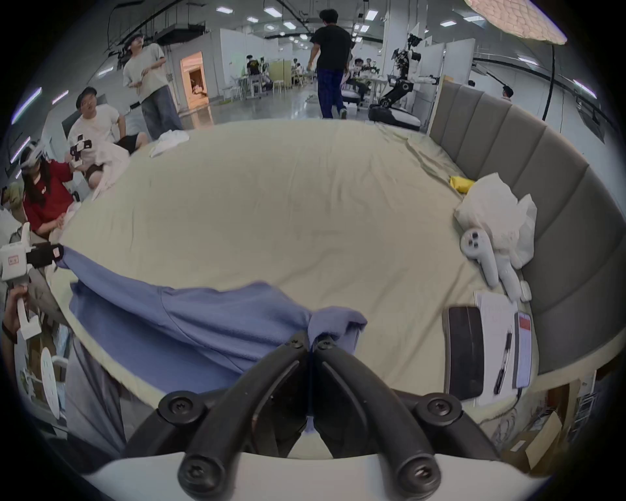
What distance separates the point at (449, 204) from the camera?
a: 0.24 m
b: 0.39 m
b: 0.39 m
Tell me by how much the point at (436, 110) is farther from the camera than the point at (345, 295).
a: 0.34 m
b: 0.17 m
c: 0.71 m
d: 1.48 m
a: 0.34 m
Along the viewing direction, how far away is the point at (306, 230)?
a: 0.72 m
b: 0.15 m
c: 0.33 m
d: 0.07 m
c: 0.33 m
